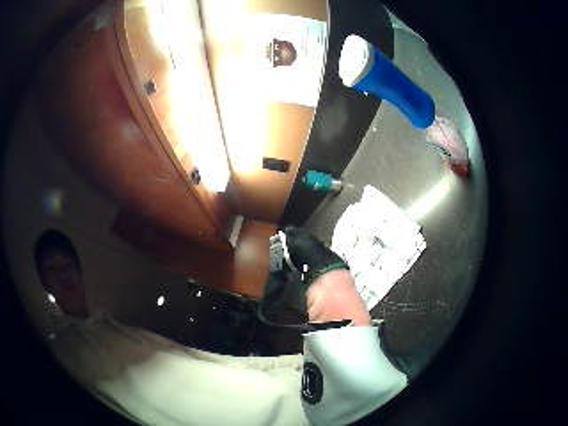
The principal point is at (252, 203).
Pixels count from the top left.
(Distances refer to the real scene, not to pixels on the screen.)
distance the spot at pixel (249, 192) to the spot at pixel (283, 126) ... 0.46 meters
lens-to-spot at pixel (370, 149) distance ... 0.35 meters
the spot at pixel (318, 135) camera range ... 0.44 meters
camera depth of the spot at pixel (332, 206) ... 0.59 meters
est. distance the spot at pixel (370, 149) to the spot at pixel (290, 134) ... 0.29 meters
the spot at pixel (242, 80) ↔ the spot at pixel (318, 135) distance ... 0.32 meters
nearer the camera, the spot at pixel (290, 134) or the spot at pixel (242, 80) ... the spot at pixel (242, 80)
